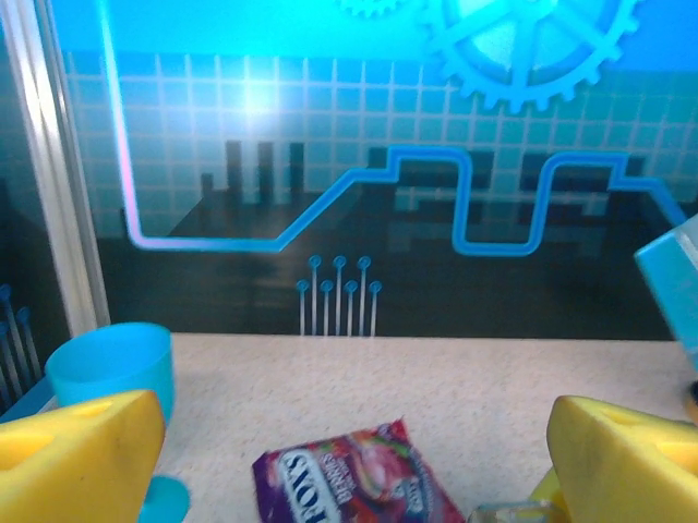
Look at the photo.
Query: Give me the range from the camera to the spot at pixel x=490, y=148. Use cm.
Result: 58.6
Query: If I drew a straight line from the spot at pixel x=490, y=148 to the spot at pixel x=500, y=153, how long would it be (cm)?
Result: 1.5
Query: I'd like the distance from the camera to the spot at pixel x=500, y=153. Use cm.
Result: 58.8
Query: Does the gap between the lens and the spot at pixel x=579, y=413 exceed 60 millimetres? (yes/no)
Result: Yes.
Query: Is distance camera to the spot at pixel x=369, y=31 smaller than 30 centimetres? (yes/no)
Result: No.
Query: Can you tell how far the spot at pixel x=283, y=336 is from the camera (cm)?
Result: 67.3
